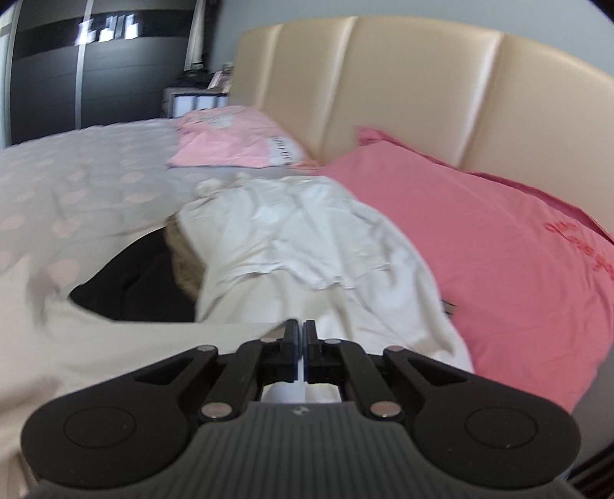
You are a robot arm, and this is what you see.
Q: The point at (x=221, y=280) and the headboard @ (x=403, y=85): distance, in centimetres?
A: Estimated: 61.4 cm.
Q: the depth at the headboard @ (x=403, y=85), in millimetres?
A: Roughly 578 mm.
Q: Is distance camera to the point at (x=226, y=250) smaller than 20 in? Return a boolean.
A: true
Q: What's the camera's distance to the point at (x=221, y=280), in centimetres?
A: The camera is 33.3 cm from the point at (x=221, y=280).
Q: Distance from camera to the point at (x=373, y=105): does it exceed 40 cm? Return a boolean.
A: true
